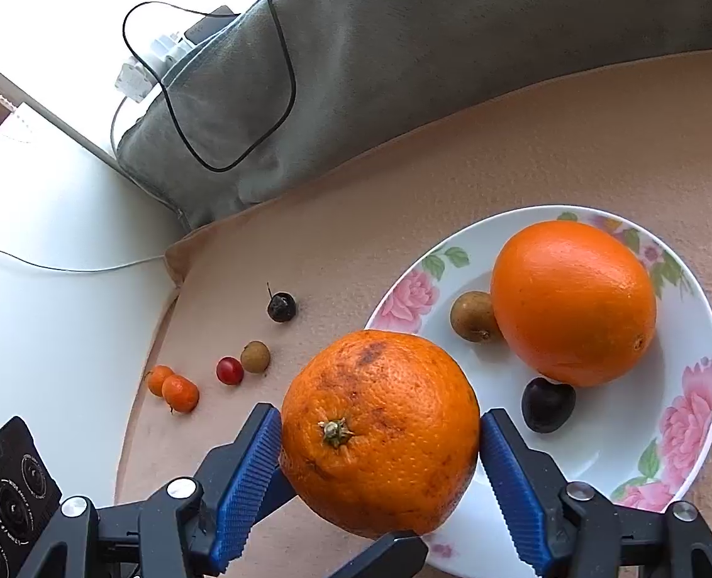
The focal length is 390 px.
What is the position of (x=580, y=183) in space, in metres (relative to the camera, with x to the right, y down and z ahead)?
(0.139, -0.068, 0.207)

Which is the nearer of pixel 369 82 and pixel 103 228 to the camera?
pixel 369 82

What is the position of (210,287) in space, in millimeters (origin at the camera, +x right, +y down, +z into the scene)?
(-182, -4, 463)

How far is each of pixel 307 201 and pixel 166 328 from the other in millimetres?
281

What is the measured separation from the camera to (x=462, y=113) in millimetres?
291

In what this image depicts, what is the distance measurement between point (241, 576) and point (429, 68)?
39.6 centimetres

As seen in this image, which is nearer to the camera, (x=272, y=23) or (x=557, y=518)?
(x=557, y=518)

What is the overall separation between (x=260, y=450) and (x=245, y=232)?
16.07 inches

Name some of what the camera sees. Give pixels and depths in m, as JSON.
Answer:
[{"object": "floral plate", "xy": [694, 440], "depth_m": 0.089}, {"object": "big orange", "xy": [381, 433], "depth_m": 0.098}]

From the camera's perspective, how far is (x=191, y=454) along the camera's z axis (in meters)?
0.32

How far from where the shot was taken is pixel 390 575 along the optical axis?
0.274 ft

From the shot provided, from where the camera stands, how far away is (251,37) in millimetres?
270

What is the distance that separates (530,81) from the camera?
0.827 feet

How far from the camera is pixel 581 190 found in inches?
8.07

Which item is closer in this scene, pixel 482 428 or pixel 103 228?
pixel 482 428

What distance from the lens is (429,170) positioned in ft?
0.99

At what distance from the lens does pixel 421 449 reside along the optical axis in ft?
0.32

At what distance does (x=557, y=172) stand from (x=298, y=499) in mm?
271
